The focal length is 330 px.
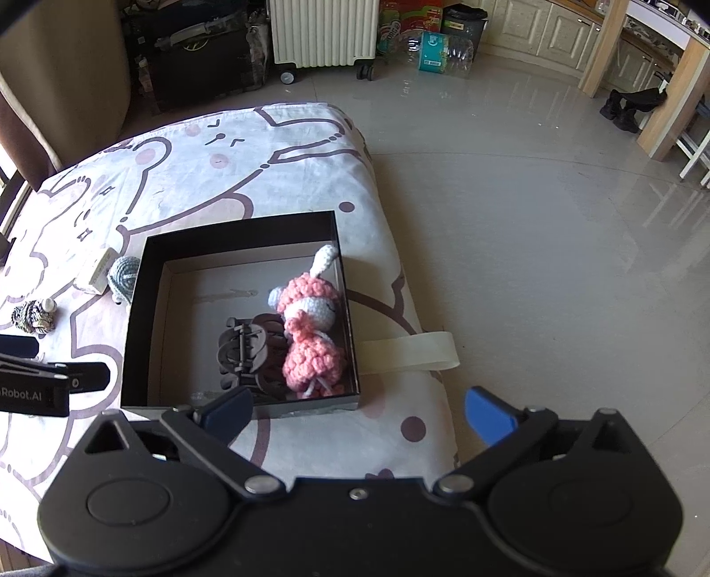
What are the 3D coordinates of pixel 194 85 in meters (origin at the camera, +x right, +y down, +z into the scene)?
(-0.536, -0.709, 0.777)

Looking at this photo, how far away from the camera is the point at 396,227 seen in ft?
1.981

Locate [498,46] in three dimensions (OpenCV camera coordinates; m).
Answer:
(0.708, -1.353, 1.201)

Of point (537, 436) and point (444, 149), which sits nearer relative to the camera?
point (537, 436)

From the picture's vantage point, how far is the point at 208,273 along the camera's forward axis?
33.5 centimetres

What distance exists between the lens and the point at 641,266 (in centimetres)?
61.8

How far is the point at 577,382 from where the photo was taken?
18.63 inches

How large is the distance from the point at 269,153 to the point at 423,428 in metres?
0.426

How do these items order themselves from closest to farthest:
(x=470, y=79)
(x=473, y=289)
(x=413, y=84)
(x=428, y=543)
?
(x=428, y=543), (x=473, y=289), (x=413, y=84), (x=470, y=79)

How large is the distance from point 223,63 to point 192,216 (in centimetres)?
76.9

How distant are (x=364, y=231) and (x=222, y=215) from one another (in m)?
0.181

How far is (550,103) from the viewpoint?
3.341ft

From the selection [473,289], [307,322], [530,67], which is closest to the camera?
[307,322]

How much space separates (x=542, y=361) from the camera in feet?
1.606

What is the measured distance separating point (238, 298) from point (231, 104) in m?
0.853

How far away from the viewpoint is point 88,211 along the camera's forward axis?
0.389m

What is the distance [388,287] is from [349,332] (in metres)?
0.123

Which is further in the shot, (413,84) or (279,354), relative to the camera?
(413,84)

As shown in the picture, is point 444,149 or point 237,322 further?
point 444,149

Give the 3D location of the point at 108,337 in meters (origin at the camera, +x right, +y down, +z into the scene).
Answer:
(-0.289, 0.034, 0.295)

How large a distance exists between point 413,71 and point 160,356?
1244mm

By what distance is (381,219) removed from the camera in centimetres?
41.0

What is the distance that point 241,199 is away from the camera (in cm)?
39.4
